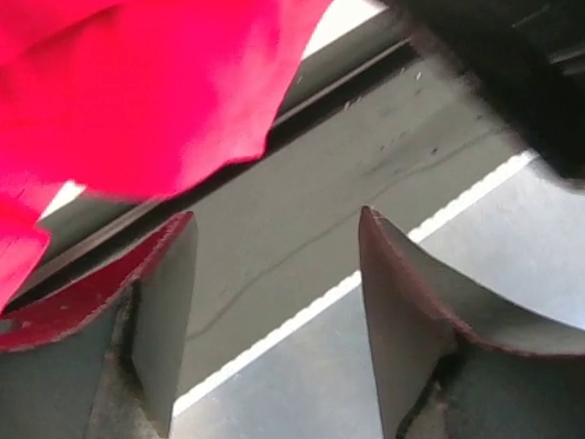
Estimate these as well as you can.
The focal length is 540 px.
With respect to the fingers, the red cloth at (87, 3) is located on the left.
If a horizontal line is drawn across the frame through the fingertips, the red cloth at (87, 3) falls above it.
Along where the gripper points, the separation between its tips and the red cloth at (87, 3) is 5.6 cm.
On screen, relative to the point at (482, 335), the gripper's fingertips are higher.
